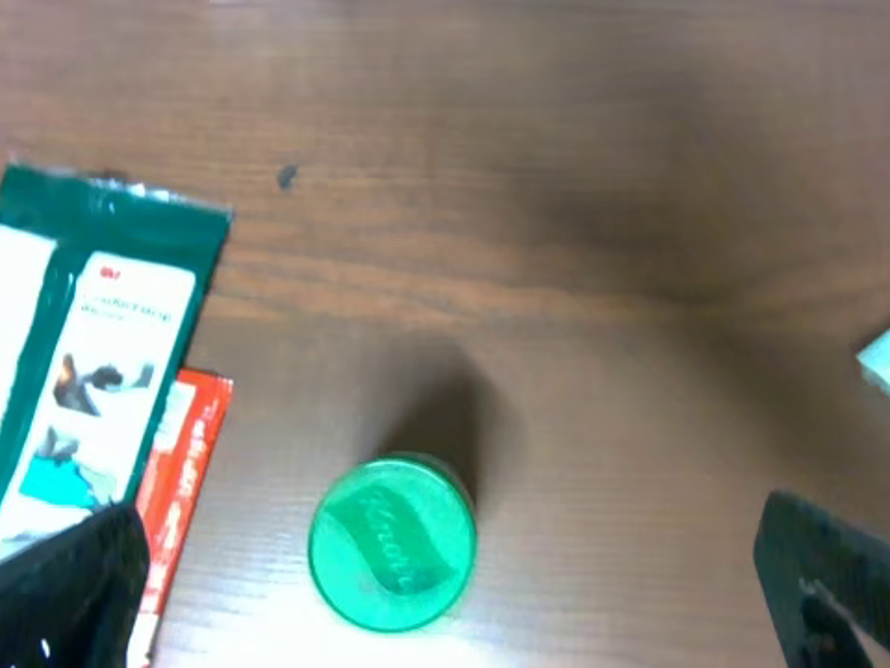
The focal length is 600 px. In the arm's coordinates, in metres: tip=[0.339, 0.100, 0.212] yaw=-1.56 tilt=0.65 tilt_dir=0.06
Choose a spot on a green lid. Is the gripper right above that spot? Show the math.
Green lid: at (392, 550)
Where the gripper would land: (455, 503)
Offset right in the image ≈ -0.023 m
Offset up in the image ≈ -0.018 m
Image right, in the arm's axes = (cos(yaw), sin(yaw)) = (cos(-1.56), sin(-1.56)) = (0.011, -1.000)
Image up, in the arm's axes = (-sin(yaw), cos(yaw)) = (1.000, 0.011)
Move = offset right × image right + offset up × image up = -0.023 × (0.011, -1.000) + (-0.018) × (1.000, 0.011) = (-0.018, 0.023) m
New position = tip + move = (0.339, 0.100) + (-0.018, 0.023) = (0.321, 0.123) m
Length of the move = √((-0.018)² + 0.023²) = 0.029 m
Lined up (within 0.02 m)? 0.029 ≥ 0.02, so no
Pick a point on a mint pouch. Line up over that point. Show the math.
Mint pouch: at (36, 409)
Where the gripper would land: (455, 503)
Offset right in the image ≈ -0.224 m
Offset up in the image ≈ 0.040 m
Image right, in the arm's axes = (cos(yaw), sin(yaw)) = (cos(-1.56), sin(-1.56)) = (0.011, -1.000)
Image up, in the arm's axes = (-sin(yaw), cos(yaw)) = (1.000, 0.011)
Move = offset right × image right + offset up × image up = -0.224 × (0.011, -1.000) + 0.040 × (1.000, 0.011) = (0.038, 0.224) m
New position = tip + move = (0.339, 0.100) + (0.038, 0.224) = (0.377, 0.324) m
Length of the move = √(0.038² + 0.224²) = 0.227 m
Lined up before the move (within 0.02 m)? 0.227 ≥ 0.02, so no
